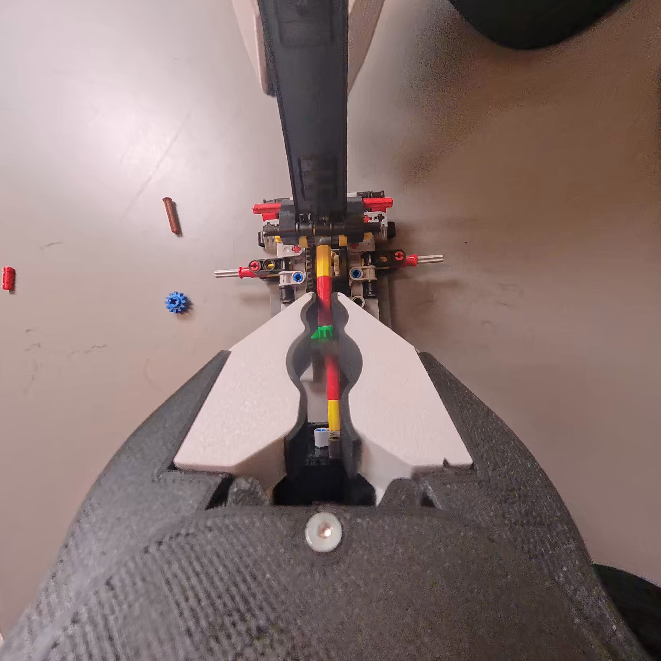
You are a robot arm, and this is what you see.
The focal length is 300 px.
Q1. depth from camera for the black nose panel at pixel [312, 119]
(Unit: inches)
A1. It's about 4.1 inches away.

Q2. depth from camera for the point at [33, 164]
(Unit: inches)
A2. It's about 8.1 inches away.

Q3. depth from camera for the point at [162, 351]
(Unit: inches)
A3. It's about 7.7 inches away.

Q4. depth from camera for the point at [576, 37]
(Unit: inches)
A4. It's about 7.8 inches away.

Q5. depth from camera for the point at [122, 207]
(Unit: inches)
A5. It's about 8.0 inches away.

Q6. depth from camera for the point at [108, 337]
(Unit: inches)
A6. It's about 7.8 inches away.

